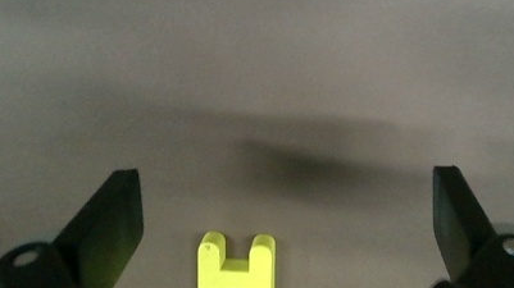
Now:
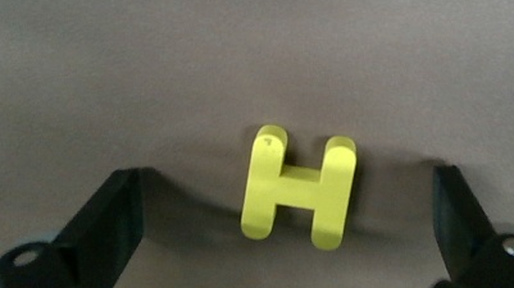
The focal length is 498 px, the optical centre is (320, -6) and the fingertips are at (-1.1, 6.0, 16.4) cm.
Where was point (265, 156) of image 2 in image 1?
[208, 258]
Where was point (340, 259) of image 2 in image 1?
out of view
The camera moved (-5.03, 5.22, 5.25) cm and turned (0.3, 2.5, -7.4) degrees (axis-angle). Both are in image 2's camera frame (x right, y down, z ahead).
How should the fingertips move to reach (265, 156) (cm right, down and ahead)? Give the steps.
Same point in image 1: (208, 258)
Lens distortion: small
Corrected for the turn = (208, 258) rotated by (-0.3, -2.5, 7.4) degrees = (151, 246)
Shift in x = 151 - 265 = -114 px
Pixels from centre = 151 - 320 = -169 px
Depth = (focal length * move right - pixels from centre * move ahead) / shift = (498 * (-5.03) - (-169) * 5.25) / (-114) = (-2504.94 - (-887.25)) / (-114) = -1617.69 / (-114) = 14.2 cm
Right of the camera = (x - centre x) * depth / focal length = (265 - 320) * 14.2 / 498 = -1.6 cm
Down from the camera = (y - centre y) * depth / focal length = (156 - (-6)) * 14.2 / 498 = 4.6 cm
Offset = (right, down, depth) - fingertips = (-1.6, 4.6, 14.2) - (-1.1, 6.0, 16.4) = (-0.5, -1.4, -2.2) cm
Between the fingers? maybe
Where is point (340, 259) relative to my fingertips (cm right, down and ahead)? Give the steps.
Same point in image 1: out of view, so can't triangulate
Depth ≈ 14.9 cm
Right of the camera = (x - centre x) * depth / focal length = (340 - 320) * 14.9 / 498 = 0.6 cm
Down from the camera = (y - centre y) * depth / focal length = (259 - (-6)) * 14.9 / 498 = 7.9 cm
Offset = (right, down, depth) - fingertips = (0.6, 7.9, 14.9) - (-1.1, 6.0, 16.4) = (1.7, 1.9, -1.5) cm
Between the fingers? no
